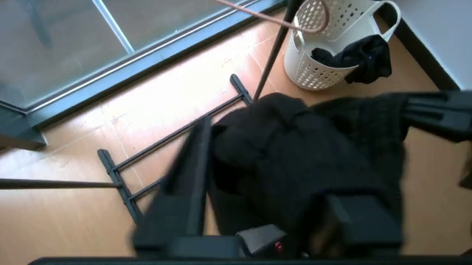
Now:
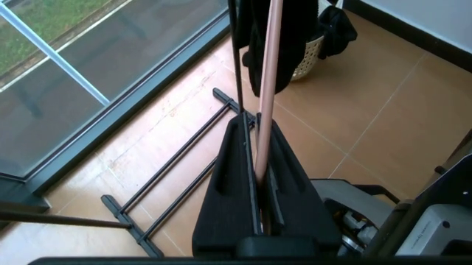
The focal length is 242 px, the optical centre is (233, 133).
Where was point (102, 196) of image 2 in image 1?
[99, 150]
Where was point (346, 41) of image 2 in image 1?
[377, 76]
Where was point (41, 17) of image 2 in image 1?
out of view
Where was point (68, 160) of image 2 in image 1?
[72, 105]
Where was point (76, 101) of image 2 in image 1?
[92, 50]
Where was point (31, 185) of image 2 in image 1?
[31, 119]
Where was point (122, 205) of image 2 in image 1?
[116, 164]
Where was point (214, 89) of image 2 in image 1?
[233, 75]
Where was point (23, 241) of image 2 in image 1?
[17, 168]
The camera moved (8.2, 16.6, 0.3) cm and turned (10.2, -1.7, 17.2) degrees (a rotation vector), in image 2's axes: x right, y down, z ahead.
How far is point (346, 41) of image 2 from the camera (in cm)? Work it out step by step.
Match in image 1: (377, 76)
Lens distortion: small
With the camera's turn undone = (377, 76) rotated by (-10.2, 1.7, -17.2) degrees = (364, 79)
Parallax in y = 79 - 41 = 38 px
Pixels from centre = 79 - 133 = -54 px
Depth = (focal length × move down - pixels from centre × move ahead) / parallax = (242 × 16.6 - (-54) × 0.3) / 38 = (4017.2 - (-16.2)) / 38 = 4033.4 / 38 = 106.1 cm
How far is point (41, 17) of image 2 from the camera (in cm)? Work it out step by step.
Match in image 1: out of view, so can't triangulate
Depth ≈ 81.2 cm
